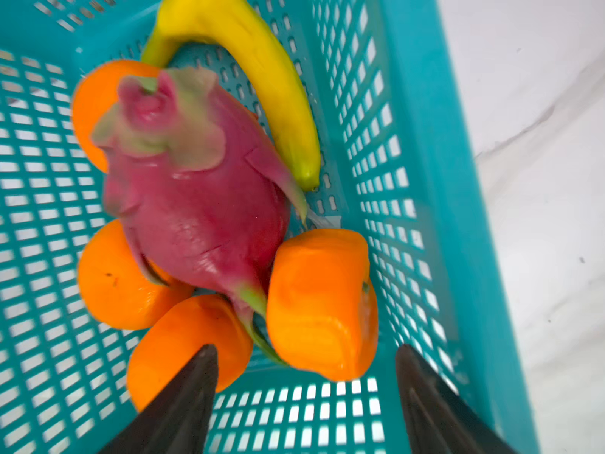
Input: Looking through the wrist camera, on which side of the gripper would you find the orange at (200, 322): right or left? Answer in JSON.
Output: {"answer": "left"}
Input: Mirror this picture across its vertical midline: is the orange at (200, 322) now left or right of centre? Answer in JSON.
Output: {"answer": "right"}
